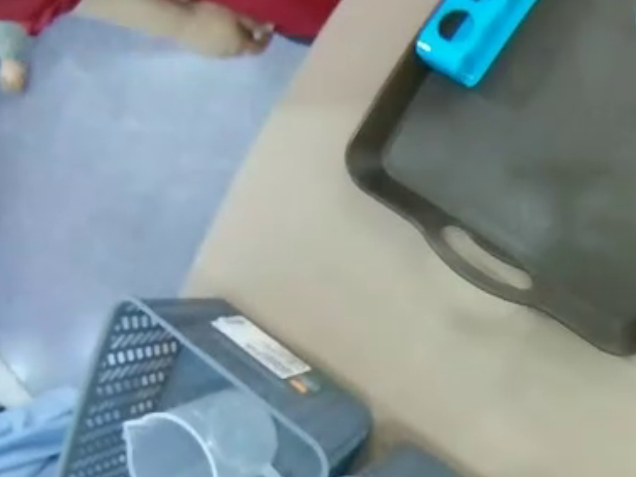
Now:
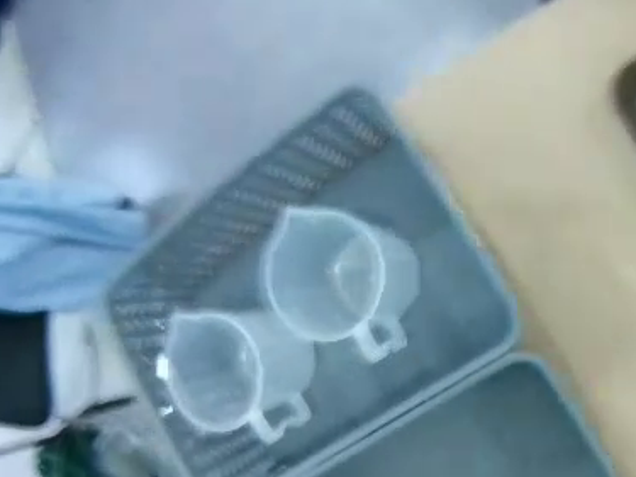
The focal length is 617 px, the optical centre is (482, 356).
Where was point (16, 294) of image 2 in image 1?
out of view
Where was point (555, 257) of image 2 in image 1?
[376, 349]
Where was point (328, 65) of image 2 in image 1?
[208, 196]
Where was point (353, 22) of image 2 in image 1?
[212, 147]
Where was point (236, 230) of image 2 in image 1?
[117, 441]
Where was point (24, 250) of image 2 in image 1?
out of view
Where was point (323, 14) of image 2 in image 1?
[183, 151]
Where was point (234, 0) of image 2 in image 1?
[105, 174]
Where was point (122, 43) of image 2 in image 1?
[31, 253]
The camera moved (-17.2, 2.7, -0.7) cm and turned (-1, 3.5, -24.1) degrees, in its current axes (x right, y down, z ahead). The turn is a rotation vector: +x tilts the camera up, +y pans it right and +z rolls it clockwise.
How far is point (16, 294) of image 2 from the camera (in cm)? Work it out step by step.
Same point in image 1: out of view, so can't triangulate
Estimated depth ≈ 109.7 cm
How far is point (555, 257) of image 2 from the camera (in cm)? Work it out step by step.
Same point in image 1: (376, 349)
Lens distortion: small
Corrected for the turn = (376, 349) rotated by (1, -3.5, 24.1) degrees = (352, 287)
Disparity in x = 352 - 555 = -203 px
Pixels from centre = 352 - 482 = -130 px
Depth = (focal length · move right - pixels from centre · move ahead) / disparity = (617 · (-17.2) - (-130) · (-0.7)) / (-203) = (-10612.4 - 91) / (-203) = -10703.4 / (-203) = 52.7 cm
